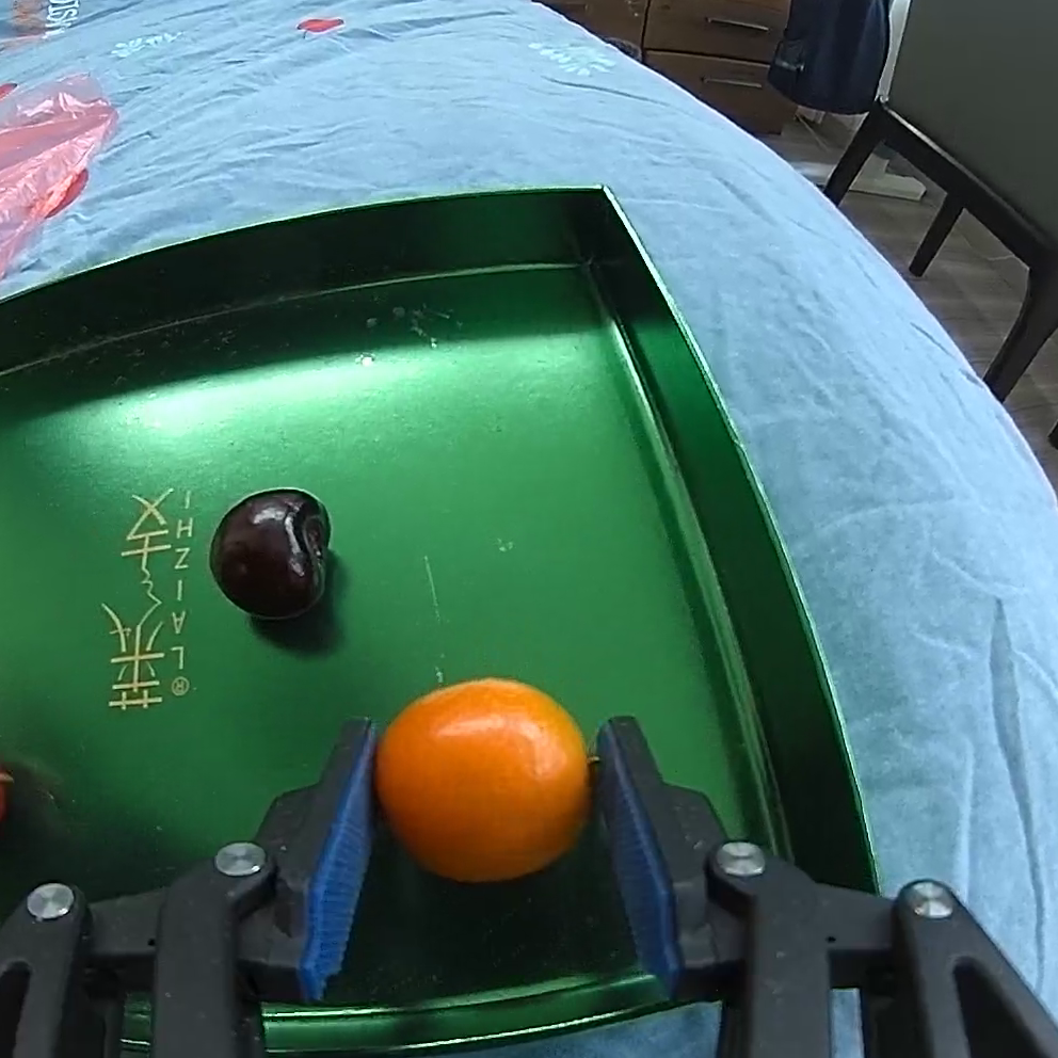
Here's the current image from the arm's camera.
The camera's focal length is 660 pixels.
Q: If you read the image row by row starting at the top edge, which of the dark plum or the orange located at [484, 780] comes up first?
A: The dark plum
Q: Copying the photo's arrangement of the dark plum and the orange located at [484, 780] onto a shelf, which side would the orange located at [484, 780] occupy, right or left?
A: Right
Q: Should a gripper that must stay clear of the dark plum avoid moving left from the orange located at [484, 780], as seen by the camera?
A: Yes
